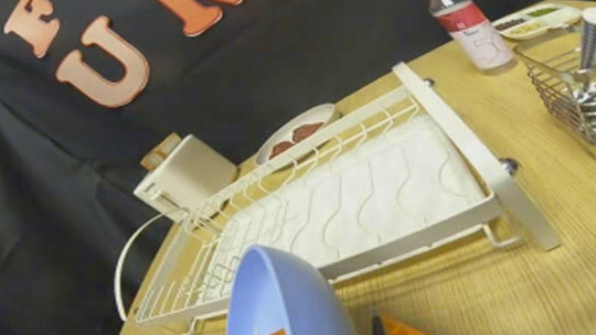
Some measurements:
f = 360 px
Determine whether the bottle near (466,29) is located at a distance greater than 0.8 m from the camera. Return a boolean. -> false
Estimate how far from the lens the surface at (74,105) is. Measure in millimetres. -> 871
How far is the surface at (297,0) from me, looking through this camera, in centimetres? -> 69.0
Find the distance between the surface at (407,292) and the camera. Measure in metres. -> 0.231
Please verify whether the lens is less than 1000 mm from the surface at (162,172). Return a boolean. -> true
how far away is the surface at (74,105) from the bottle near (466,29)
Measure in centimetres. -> 96.6
